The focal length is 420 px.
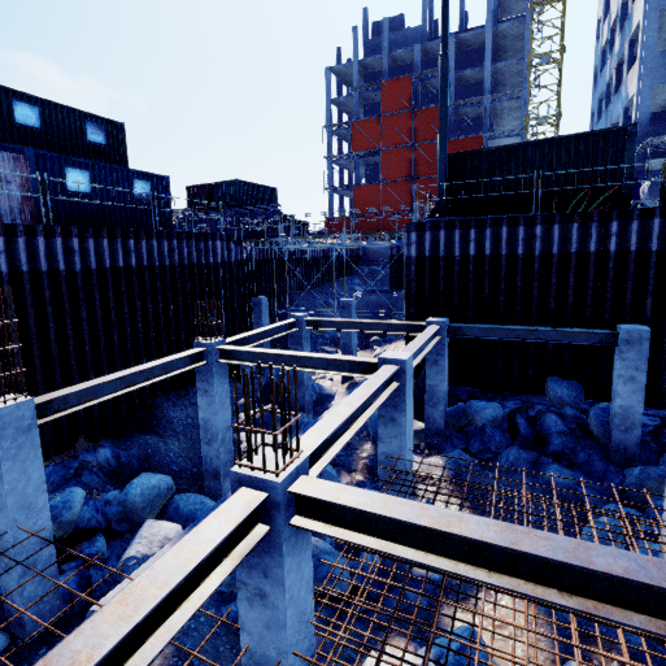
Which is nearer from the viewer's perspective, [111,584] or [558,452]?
[111,584]

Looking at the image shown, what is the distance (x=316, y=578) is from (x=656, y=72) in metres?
31.0

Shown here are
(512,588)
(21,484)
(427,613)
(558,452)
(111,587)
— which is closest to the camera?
(512,588)

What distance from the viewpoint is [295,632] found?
4.51 m

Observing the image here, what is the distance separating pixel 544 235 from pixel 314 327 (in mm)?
8203

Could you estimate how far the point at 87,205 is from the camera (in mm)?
14447

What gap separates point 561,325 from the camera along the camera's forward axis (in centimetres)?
1412

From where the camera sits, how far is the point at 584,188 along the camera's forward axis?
13.7 metres

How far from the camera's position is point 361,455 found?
47.5 ft

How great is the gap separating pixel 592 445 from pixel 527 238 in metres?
6.61

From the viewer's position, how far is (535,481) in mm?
11571

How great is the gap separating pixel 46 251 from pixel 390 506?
38.5ft

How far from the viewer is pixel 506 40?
164 ft

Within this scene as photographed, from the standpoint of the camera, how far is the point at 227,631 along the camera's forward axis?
748 cm

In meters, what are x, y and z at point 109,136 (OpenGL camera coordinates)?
(-10.00, 8.77, -17.70)

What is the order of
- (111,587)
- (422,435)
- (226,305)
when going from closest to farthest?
(111,587)
(422,435)
(226,305)

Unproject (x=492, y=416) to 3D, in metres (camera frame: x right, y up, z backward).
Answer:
(4.99, -2.59, -13.53)

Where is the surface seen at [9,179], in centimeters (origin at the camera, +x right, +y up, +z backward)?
(-994, 472, -1203)

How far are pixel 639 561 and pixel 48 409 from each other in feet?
26.7

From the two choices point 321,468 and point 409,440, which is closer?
point 321,468

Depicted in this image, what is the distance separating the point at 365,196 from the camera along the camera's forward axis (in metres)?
54.0

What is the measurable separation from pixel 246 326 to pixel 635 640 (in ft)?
74.3
